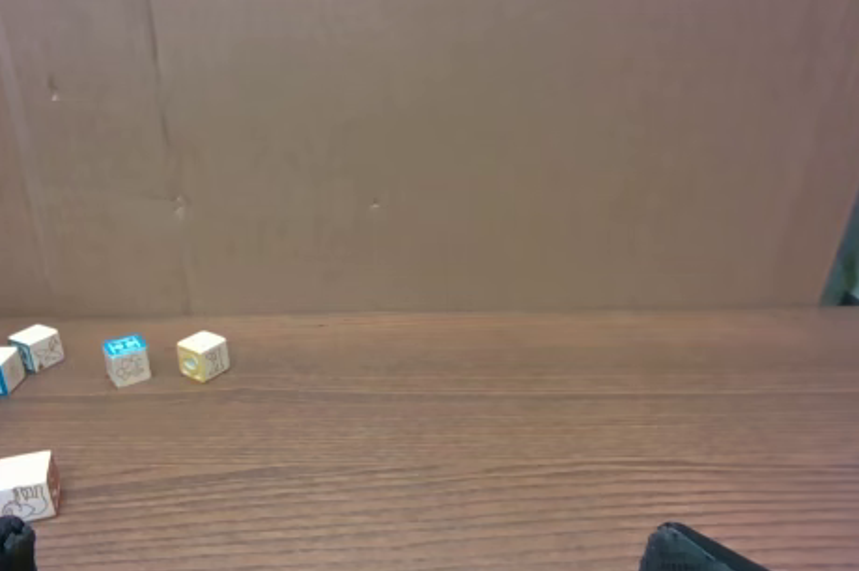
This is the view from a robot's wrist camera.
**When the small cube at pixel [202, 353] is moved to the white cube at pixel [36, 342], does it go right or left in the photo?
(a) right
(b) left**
b

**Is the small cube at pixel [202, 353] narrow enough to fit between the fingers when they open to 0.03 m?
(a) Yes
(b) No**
b

